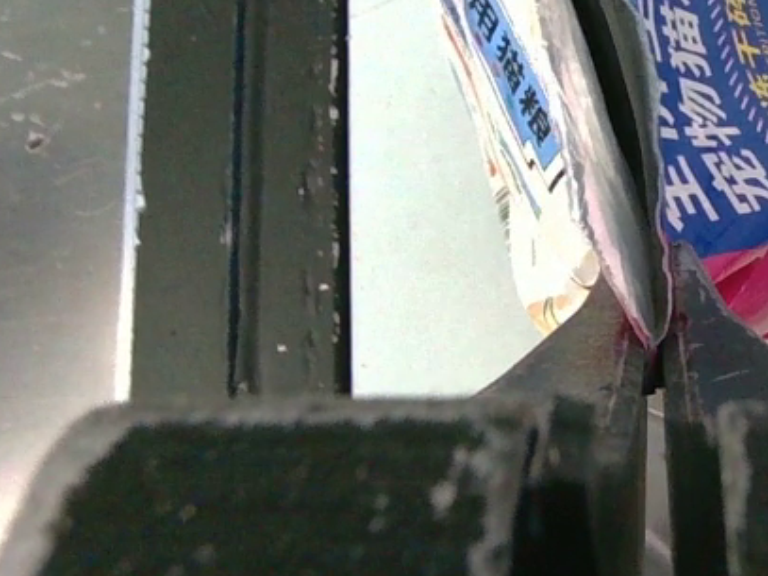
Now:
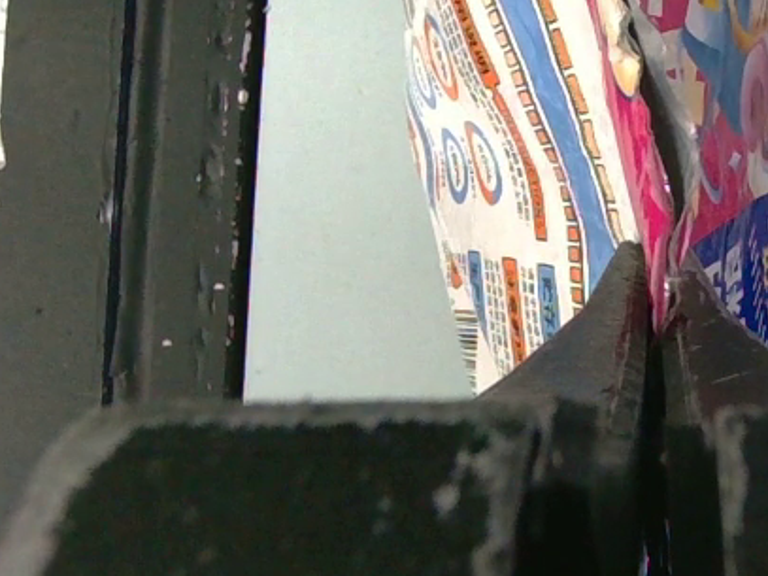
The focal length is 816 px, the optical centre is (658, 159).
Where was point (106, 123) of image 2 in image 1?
[223, 157]
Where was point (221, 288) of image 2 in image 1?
[326, 288]
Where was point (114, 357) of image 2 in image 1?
[237, 369]
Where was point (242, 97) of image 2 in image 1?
[333, 114]
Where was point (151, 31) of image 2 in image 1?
[256, 73]
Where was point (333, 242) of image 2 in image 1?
[420, 229]
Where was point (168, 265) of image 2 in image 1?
[279, 274]
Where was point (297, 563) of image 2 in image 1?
on the gripper
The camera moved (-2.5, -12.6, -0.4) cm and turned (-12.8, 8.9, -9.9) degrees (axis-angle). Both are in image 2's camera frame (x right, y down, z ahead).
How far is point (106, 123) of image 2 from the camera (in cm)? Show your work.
Match in image 1: (223, 157)
Lens distortion: small
With the camera's turn undone = (223, 157) rotated by (12.8, -8.9, 9.9) degrees = (47, -138)
Shift in y = -138 - 123 = -261 px
Pixels from centre = -138 - 159 = -297 px
Depth = (focal length * move down - pixels from centre * move ahead) / shift = (816 * (-12.6) - (-297) * (-0.4)) / (-261) = (-10281.6 - 118.8) / (-261) = -10400.4 / (-261) = 39.8 cm
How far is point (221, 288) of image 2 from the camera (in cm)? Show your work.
Match in image 1: (326, 288)
Lens distortion: small
With the camera's turn undone = (326, 288) rotated by (12.8, -8.9, 9.9) degrees = (165, 33)
Shift in y = 33 - 288 = -255 px
Pixels from centre = 33 - 159 = -126 px
Depth = (focal length * move down - pixels from centre * move ahead) / shift = (816 * (-12.6) - (-126) * (-0.4)) / (-255) = (-10281.6 - 50.4) / (-255) = -10332 / (-255) = 40.5 cm
